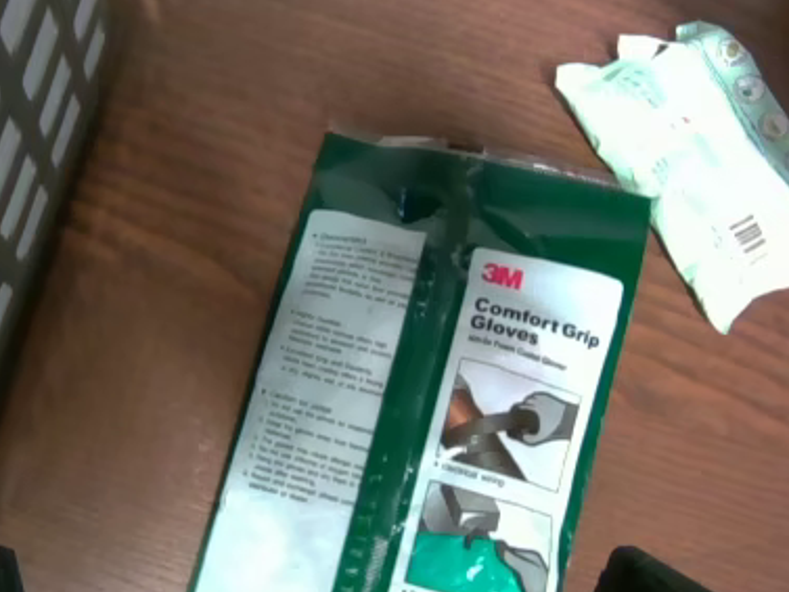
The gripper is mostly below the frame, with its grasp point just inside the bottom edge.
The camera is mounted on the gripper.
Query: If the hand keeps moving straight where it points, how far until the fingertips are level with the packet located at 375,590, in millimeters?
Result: 111 millimeters forward.
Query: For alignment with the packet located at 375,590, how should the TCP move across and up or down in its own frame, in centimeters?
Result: Shift 2.6 centimeters right and 11.6 centimeters down.
